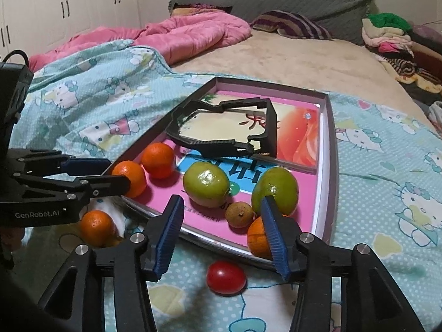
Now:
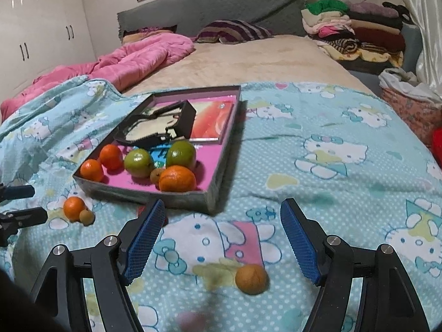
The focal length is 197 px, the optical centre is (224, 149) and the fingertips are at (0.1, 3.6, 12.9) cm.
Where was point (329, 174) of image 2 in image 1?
[425, 241]
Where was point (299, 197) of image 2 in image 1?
[400, 267]
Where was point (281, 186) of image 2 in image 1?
[389, 253]
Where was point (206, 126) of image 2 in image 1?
[295, 143]
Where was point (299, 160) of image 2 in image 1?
[402, 219]
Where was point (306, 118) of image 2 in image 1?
[395, 157]
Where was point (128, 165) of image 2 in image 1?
[192, 188]
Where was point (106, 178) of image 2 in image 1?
[149, 189]
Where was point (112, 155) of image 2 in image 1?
[162, 162]
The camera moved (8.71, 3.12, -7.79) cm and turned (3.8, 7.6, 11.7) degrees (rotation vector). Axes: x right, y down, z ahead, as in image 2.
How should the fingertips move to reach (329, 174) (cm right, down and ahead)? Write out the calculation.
Same point in image 1: (425, 241)
Lens distortion: too large to triangulate
Estimated depth ≈ 20.3 cm
Right of the camera ≈ 12.1 cm
Down from the camera ≈ 2.9 cm
From the fingertips = (right, down, depth) - fingertips = (12.1, 2.9, 20.3) - (0.1, 3.6, 12.9) = (12.0, -0.7, 7.4) cm
Is that point where the fingertips would close? no
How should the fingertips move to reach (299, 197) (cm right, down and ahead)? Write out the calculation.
Same point in image 1: (400, 267)
Lens distortion: too large to triangulate
Estimated depth ≈ 19.0 cm
Right of the camera ≈ 7.7 cm
Down from the camera ≈ 5.0 cm
From the fingertips = (right, down, depth) - fingertips = (7.7, 5.0, 19.0) - (0.1, 3.6, 12.9) = (7.6, 1.4, 6.1) cm
Is that point where the fingertips would close? no
